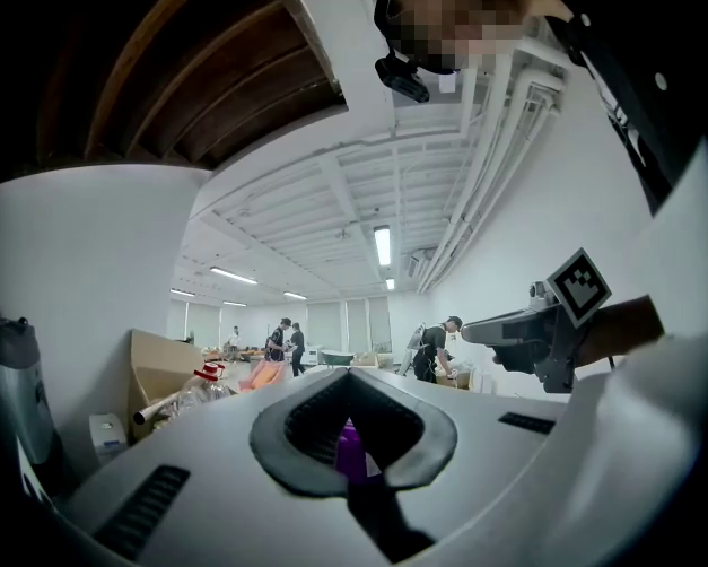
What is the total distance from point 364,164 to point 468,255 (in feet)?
7.122

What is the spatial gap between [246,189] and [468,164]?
2085mm

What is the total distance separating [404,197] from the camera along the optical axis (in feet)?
6.099

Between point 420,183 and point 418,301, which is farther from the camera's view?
point 418,301

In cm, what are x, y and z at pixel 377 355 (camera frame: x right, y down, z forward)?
(69.0, 206.2, 466.5)

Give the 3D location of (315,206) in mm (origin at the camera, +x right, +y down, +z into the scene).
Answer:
(-459, -941, 1932)

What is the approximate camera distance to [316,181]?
1571 mm

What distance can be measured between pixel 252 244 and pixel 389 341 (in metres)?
4.127

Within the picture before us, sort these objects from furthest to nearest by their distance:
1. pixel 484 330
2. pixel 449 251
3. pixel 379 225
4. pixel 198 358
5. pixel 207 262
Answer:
pixel 207 262, pixel 449 251, pixel 379 225, pixel 198 358, pixel 484 330

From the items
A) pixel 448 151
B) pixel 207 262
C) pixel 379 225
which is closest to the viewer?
pixel 448 151

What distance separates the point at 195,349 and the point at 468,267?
11.703 feet

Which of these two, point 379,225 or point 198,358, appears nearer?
point 198,358

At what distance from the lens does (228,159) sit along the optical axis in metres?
1.023

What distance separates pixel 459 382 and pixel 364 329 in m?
2.979

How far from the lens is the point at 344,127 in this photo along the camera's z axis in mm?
858

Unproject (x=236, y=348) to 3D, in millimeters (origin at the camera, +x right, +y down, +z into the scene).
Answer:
(-3744, 2089, 4582)

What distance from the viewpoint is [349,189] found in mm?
1689

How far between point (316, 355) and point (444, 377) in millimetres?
4238

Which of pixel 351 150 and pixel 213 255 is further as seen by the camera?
pixel 213 255

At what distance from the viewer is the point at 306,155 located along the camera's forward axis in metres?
1.042

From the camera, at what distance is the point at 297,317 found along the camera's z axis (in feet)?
15.664

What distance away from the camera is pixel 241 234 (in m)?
2.151

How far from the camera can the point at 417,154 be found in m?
1.288
